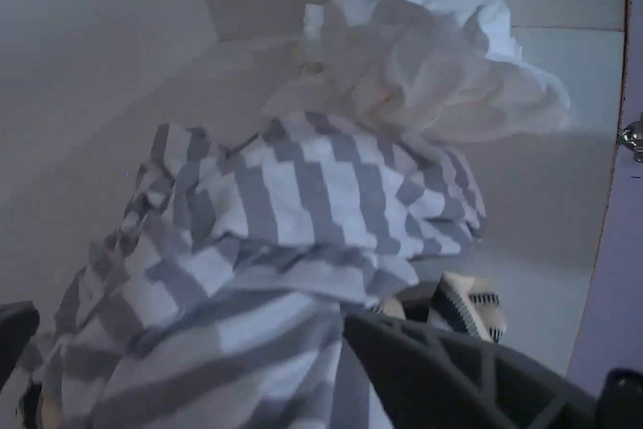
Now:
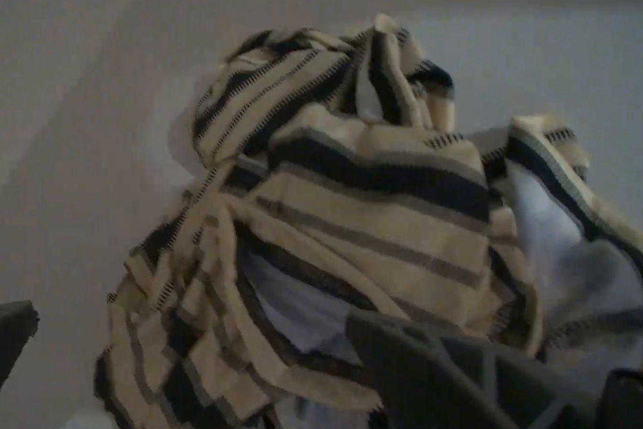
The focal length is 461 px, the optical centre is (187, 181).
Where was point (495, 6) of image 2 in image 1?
hidden
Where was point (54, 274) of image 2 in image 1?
out of view
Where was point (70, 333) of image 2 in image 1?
out of view
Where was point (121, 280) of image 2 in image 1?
out of view
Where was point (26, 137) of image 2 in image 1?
out of view
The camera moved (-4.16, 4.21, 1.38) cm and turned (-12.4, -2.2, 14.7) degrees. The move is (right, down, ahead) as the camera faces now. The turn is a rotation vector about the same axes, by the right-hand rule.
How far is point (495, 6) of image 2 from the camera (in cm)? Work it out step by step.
In image 1: hidden, so can't triangulate
Depth by eye ≈ 25.5 cm
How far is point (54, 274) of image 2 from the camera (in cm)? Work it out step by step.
In image 1: out of view, so can't triangulate
Depth by eye ≈ 34.8 cm
